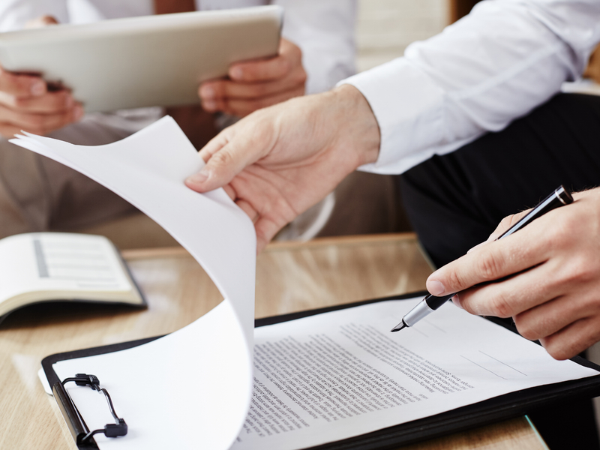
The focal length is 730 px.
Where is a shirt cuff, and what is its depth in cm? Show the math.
Location: (402, 113)
Edges: (391, 61), (411, 166)
Size in pixels = sqrt((411 - 391)**2 + (166 - 61)**2) = 107 px
Physical size ~ 8.8 cm
Distance from the camera = focal length * physical size / size in pixels = 730 * 8.8 / 107 = 60.0 cm
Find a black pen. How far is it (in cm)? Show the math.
Location: (526, 220)
Edges: (391, 331), (565, 190)
Size in pixels = sqrt((565 - 391)**2 + (331 - 190)**2) = 224 px
Physical size ~ 12.1 cm
Distance from the camera = focal length * physical size / size in pixels = 730 * 12.1 / 224 = 39.4 cm
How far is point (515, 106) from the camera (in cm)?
62.6
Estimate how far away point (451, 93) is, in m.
0.613
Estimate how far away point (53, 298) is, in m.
0.526
